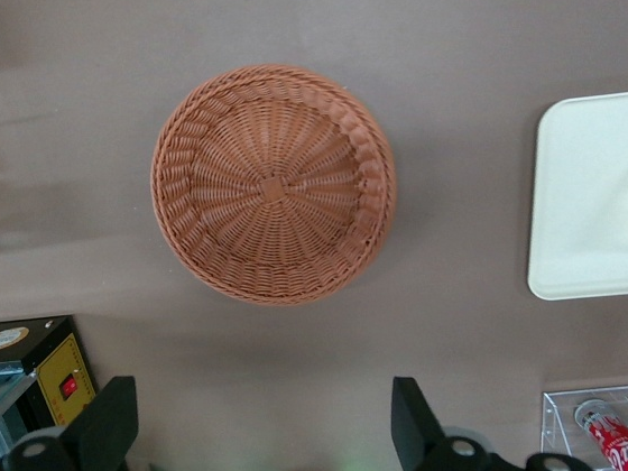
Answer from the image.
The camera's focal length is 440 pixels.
Comparing the spot at (7, 328) with the spot at (563, 2), the nearer to the camera is the spot at (563, 2).
The estimated depth of the spot at (168, 320) from the camera is 64.0 cm.
The 3D distance between the spot at (563, 2) and the spot at (168, 320) comes to 64.5 cm.
The camera is separated from the spot at (493, 194) by 57.0 cm.
The spot at (233, 228) appears at a camera distance of 57.7 cm.
